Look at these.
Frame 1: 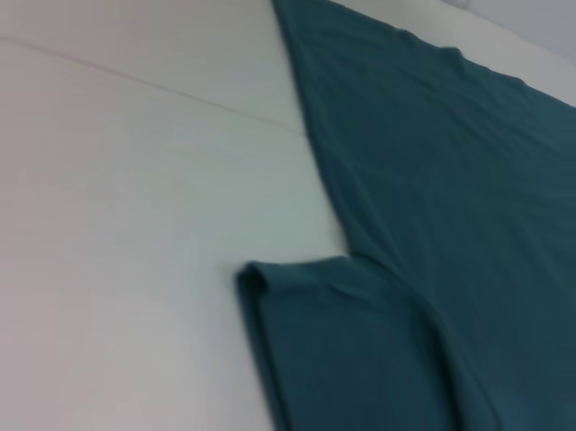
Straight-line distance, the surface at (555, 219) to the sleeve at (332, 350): 11.9 inches.
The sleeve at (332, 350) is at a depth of 9.5 inches.
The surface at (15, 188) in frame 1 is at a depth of 9.2 inches.
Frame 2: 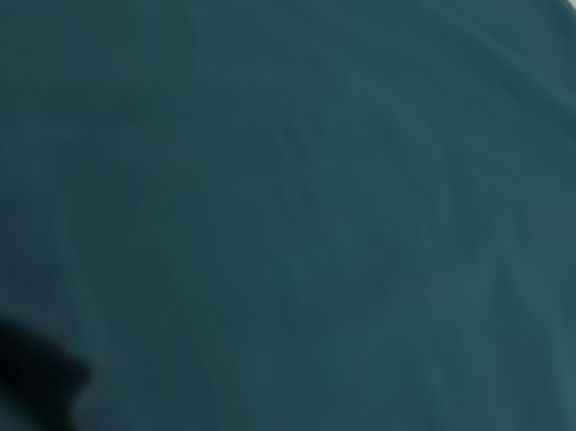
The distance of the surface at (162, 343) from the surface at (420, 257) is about 4.7 inches.
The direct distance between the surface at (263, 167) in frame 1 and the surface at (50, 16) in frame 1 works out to 6.6 inches.
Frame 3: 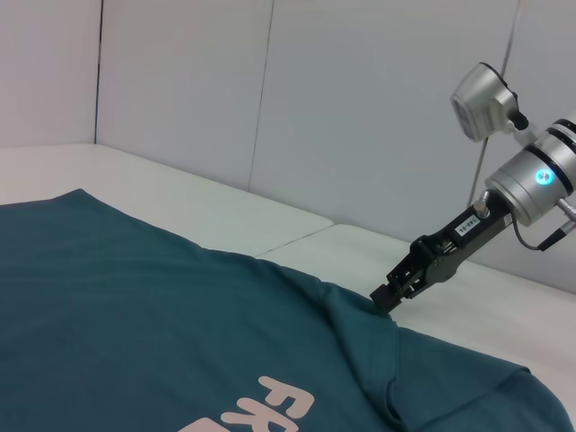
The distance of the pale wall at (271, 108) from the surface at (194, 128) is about 7.0 inches.
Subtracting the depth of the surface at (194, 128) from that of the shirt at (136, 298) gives -20.6 inches.
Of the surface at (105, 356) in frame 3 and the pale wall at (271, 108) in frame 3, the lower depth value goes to the surface at (105, 356) in frame 3.
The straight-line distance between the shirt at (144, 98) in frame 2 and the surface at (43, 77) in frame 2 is 1.3 inches.
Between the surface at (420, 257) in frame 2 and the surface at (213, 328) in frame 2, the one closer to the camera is the surface at (213, 328) in frame 2.
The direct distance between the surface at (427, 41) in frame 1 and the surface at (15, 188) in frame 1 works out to 23.7 inches.
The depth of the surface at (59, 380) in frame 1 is 7.1 inches.
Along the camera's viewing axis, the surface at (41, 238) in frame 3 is 24.9 inches out.
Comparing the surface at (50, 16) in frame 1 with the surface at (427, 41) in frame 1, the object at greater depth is the surface at (427, 41) in frame 1.
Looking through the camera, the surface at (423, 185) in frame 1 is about 15.7 inches away.
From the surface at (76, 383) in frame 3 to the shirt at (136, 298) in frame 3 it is 5.7 inches.
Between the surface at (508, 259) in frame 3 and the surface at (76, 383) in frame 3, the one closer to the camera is the surface at (76, 383) in frame 3.
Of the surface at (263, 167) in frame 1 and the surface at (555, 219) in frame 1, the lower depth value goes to the surface at (263, 167) in frame 1.
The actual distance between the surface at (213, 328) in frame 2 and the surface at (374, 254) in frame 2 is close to 3.2 inches.
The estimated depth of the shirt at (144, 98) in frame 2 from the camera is 15.4 inches.
